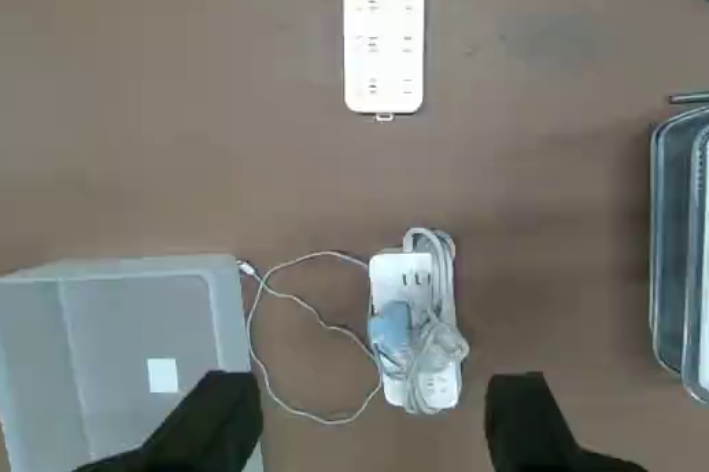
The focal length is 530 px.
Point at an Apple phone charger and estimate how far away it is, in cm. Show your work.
Location: (163, 373)
Opposite edges: (163, 358), (163, 393)
Apparent size = 393 − 358 = 35 px
Actual size ≈ 4.4 cm
Depth = focal length × actual size ÷ apparent size = 530 × 4.4 ÷ 35 = 66.6 cm
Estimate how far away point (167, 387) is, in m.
0.640
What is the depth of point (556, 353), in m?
0.629
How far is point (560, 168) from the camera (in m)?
0.586
